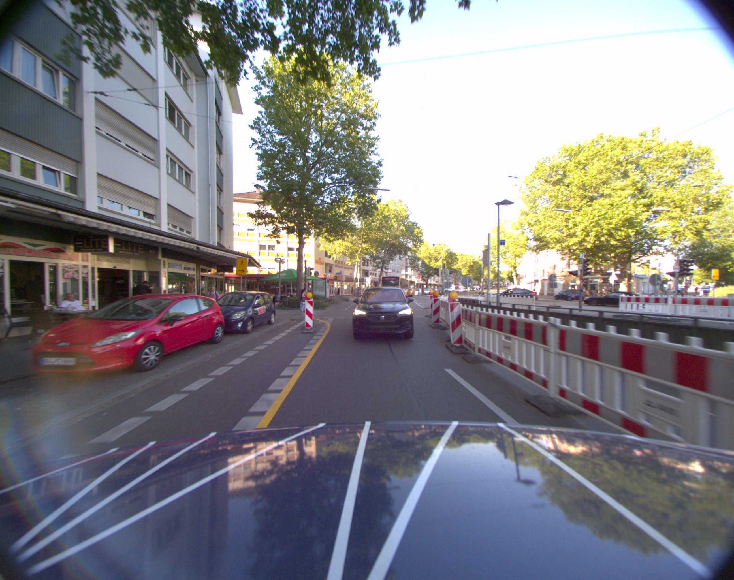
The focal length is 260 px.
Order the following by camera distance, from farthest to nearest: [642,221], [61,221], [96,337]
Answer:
[642,221]
[61,221]
[96,337]

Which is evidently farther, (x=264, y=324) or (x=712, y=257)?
(x=712, y=257)

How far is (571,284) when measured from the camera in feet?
154

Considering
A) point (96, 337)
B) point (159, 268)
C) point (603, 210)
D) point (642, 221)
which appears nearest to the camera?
point (96, 337)

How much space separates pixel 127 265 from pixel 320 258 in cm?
3194

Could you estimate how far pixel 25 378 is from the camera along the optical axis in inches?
162

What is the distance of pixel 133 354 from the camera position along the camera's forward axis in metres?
4.65

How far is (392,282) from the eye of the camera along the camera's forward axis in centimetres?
3241

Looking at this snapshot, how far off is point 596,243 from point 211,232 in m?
42.3

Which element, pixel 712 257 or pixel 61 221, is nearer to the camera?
pixel 61 221

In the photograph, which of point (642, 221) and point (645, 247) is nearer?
point (642, 221)

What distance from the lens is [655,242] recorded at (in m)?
36.4

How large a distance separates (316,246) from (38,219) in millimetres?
34957

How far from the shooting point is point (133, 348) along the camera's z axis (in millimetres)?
4662

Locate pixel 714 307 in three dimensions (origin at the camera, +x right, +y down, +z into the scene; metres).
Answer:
(12.84, 0.55, 9.58)

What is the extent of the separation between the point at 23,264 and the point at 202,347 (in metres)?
5.84

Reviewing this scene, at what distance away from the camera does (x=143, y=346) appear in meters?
4.86

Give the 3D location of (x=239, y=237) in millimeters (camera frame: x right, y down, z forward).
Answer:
(-18833, -8048, 37594)

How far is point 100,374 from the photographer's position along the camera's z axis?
4300 mm

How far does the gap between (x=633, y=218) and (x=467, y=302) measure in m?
35.6

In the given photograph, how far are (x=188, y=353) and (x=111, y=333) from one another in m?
2.28

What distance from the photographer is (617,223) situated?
28.9 metres

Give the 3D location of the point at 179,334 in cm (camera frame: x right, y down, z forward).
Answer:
(-429, 94, 586)
